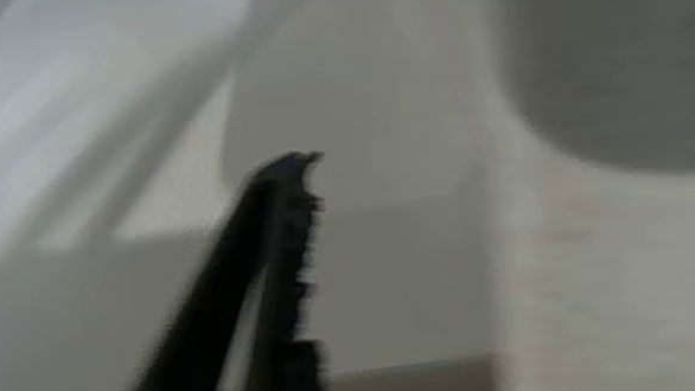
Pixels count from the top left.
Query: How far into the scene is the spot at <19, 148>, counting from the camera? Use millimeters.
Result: Its depth is about 278 mm.
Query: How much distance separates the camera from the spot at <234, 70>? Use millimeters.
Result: About 294 mm.
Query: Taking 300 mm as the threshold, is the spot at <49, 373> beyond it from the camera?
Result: No
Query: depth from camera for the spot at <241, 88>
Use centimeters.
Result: Roughly 28.3 cm from the viewpoint.
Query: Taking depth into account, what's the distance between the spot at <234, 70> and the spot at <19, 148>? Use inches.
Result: roughly 3.2 in
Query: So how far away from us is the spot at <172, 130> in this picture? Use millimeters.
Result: The depth is 268 mm.
